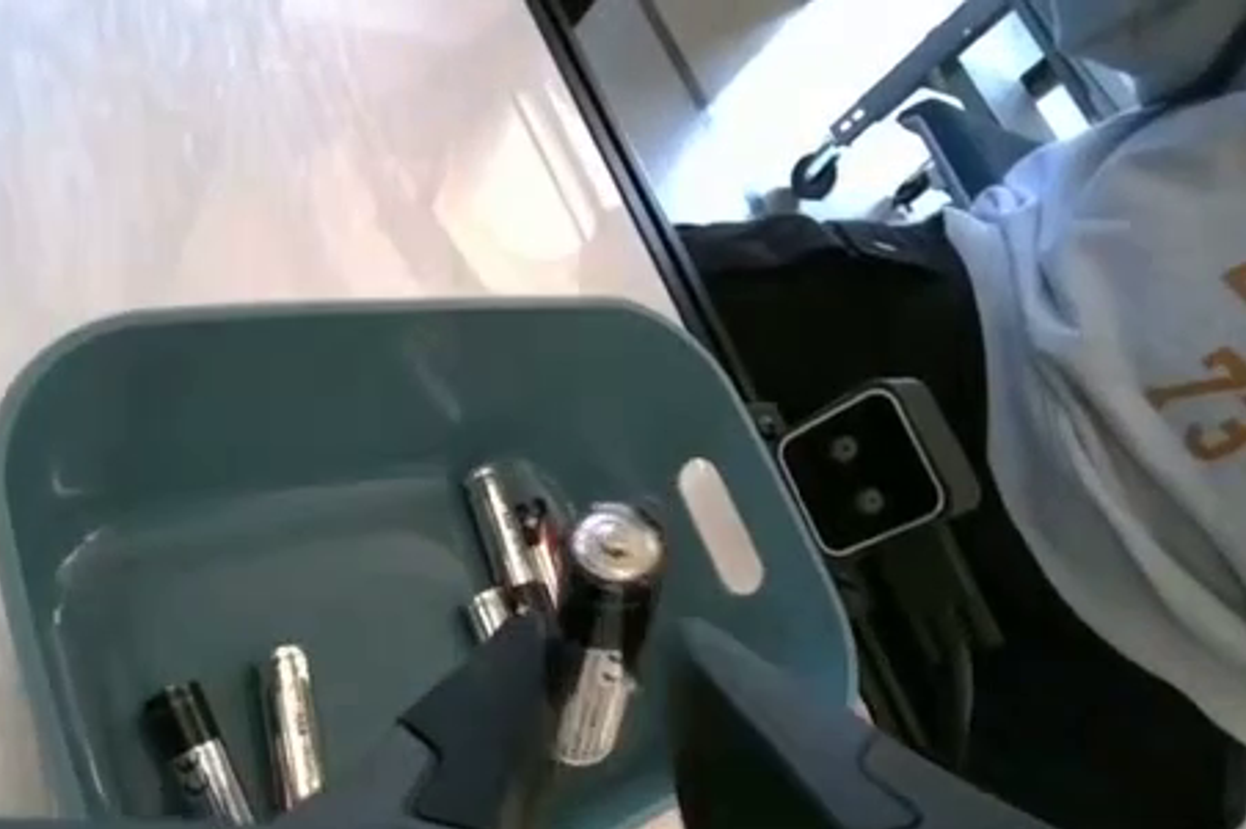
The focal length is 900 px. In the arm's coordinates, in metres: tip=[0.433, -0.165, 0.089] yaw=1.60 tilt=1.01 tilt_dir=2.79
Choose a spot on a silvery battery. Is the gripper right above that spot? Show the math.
Silvery battery: pixel (594, 632)
Where the gripper would land: (319, 812)
Error right in the picture ≈ -0.009 m, after correcting for the viewing angle (in raw pixels, the point is right of the landing spot)
Error up in the picture ≈ -0.005 m, after correcting for the viewing angle (in raw pixels, the point is above the landing spot)
Picture right, in the arm's axes = (cos(yaw), sin(yaw)) = (cos(1.60), sin(1.60)) = (-0.029, 1.000)
Picture up, in the arm's axes = (-sin(yaw), cos(yaw)) = (-1.000, -0.029)
Move = error right * picture right + error up * picture up = -0.009 * (-0.029, 1.000) + (-0.005) * (-1.000, -0.029) = (0.005, -0.009) m
Target = tip + move = (0.433, -0.165) + (0.005, -0.009) = (0.438, -0.174) m
Length of the move = sqrt(0.005^2 + (-0.009)^2) = 0.010 m
Lined up (within 0.02 m)? 0.010 < 0.02, so yes
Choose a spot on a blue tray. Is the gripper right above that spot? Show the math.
Blue tray: pixel (354, 576)
Where the gripper would land: (319, 812)
Error right in the picture ≈ 0.001 m
Error up in the picture ≈ 0.050 m
Picture right, in the arm's axes = (cos(yaw), sin(yaw)) = (cos(1.60), sin(1.60)) = (-0.029, 1.000)
Picture up, in the arm's axes = (-sin(yaw), cos(yaw)) = (-1.000, -0.029)
Move = error right * picture right + error up * picture up = 0.001 * (-0.029, 1.000) + 0.050 * (-1.000, -0.029) = (-0.050, 0.000) m
Target = tip + move = (0.433, -0.165) + (-0.050, 0.000) = (0.383, -0.165) m
Length of the move = sqrt((-0.050)^2 + 0.000^2) = 0.050 m
Lined up (within 0.02 m)? 0.050 >= 0.02, so no
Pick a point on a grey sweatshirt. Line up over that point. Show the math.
Grey sweatshirt: pixel (1181, 329)
Where the gripper would land: (319, 812)
Error right in the picture ≈ 0.287 m
Error up in the picture ≈ 0.192 m
Picture right, in the arm's axes = (cos(yaw), sin(yaw)) = (cos(1.60), sin(1.60)) = (-0.029, 1.000)
Picture up, in the arm's axes = (-sin(yaw), cos(yaw)) = (-1.000, -0.029)
Move = error right * picture right + error up * picture up = 0.287 * (-0.029, 1.000) + 0.192 * (-1.000, -0.029) = (-0.200, 0.281) m
Target = tip + move = (0.433, -0.165) + (-0.200, 0.281) = (0.233, 0.116) m
Length of the move = sqrt((-0.200)^2 + 0.281^2) = 0.345 m
Lined up before the move (within 0.02 m)? 0.345 >= 0.02, so no
